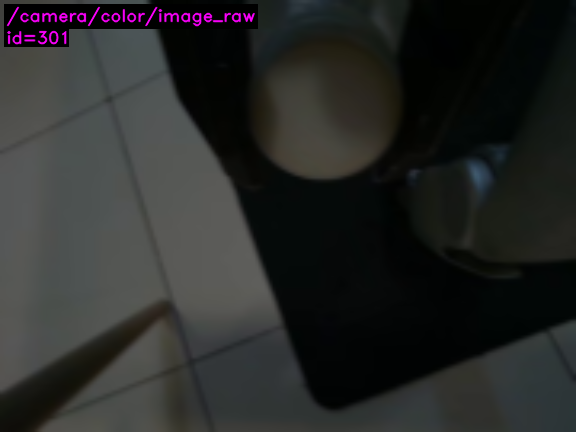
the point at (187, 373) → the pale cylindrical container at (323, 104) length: 0.511 meters
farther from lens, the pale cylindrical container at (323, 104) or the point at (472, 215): The point at (472, 215)
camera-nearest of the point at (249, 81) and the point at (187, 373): The point at (249, 81)
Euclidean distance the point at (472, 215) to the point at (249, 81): 0.219 meters
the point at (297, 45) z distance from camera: 0.069 meters
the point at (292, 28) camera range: 0.070 meters
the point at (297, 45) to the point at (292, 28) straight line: 0.004 meters
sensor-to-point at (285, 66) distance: 0.072 meters
